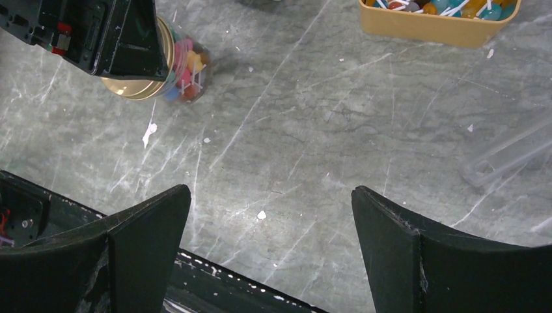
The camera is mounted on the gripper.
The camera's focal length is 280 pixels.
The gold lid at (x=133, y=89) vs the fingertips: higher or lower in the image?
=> higher
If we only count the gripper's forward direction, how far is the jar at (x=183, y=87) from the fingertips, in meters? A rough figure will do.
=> 0.17 m
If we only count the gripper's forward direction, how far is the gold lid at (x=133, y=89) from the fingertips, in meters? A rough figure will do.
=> 0.13 m
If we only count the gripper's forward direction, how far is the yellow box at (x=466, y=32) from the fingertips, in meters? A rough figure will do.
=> 0.14 m
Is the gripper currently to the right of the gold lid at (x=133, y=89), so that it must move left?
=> yep
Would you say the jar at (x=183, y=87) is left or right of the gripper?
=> left
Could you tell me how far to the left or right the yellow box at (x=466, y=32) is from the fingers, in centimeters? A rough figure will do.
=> right by 16 cm
